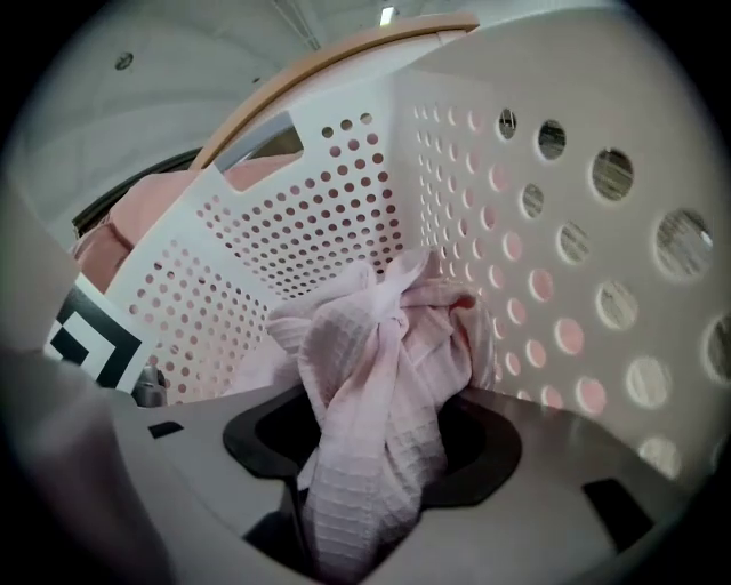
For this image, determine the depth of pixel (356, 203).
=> The camera is 14.2 cm from pixel (356, 203).
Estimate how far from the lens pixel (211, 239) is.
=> Roughly 14.6 cm.
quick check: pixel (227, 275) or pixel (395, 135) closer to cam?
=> It looks like pixel (395, 135) is nearer.
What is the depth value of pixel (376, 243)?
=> Estimated at 17.9 cm.
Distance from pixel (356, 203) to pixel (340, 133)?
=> Roughly 5.9 cm in a straight line.
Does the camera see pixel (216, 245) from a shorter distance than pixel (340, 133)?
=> no
